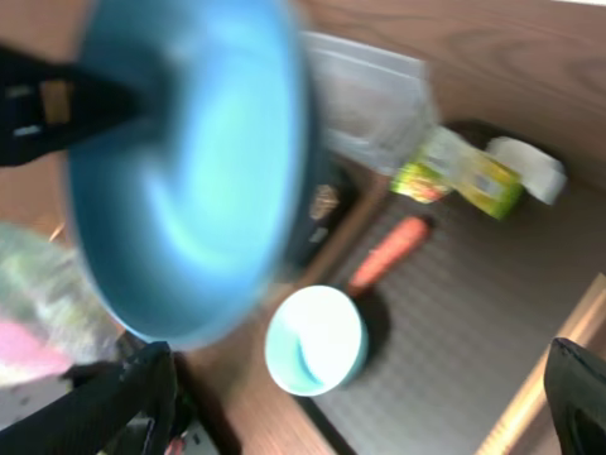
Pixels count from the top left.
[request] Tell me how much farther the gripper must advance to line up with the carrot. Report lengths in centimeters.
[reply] 36 cm
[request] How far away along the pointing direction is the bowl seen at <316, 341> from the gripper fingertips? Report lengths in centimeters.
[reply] 32 cm
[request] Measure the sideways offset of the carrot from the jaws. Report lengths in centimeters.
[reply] right: 5 cm
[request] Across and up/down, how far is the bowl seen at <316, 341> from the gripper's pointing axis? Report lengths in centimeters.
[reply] left: 6 cm, down: 26 cm
